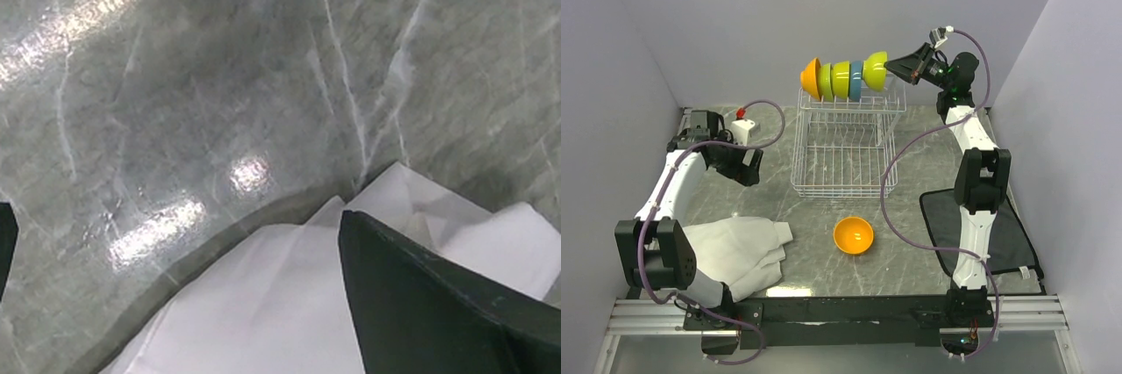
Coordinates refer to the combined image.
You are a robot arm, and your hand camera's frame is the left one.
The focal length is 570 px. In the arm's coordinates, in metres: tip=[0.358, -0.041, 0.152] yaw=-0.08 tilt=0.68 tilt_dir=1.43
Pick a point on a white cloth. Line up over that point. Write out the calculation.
White cloth: pixel (288, 368)
Spot straight below the gripper: (176, 131)
Error right in the image ≈ 0.053 m
Error up in the image ≈ -0.109 m
Image right, in the arm's axes = (cos(yaw), sin(yaw)) = (cos(-0.08), sin(-0.08)) = (0.997, -0.080)
Image up, in the arm's axes = (-sin(yaw), cos(yaw)) = (0.080, 0.997)
Move = error right · image right + error up · image up = 0.053 · (0.997, -0.080) + (-0.109) · (0.080, 0.997) = (0.044, -0.113) m
New position = tip + move = (0.358, -0.041) + (0.044, -0.113) = (0.402, -0.154) m
Distance to move = √(0.044² + (-0.113)²) = 0.121 m
Lined up already (within 0.02 m)? 0.121 ≥ 0.02, so no
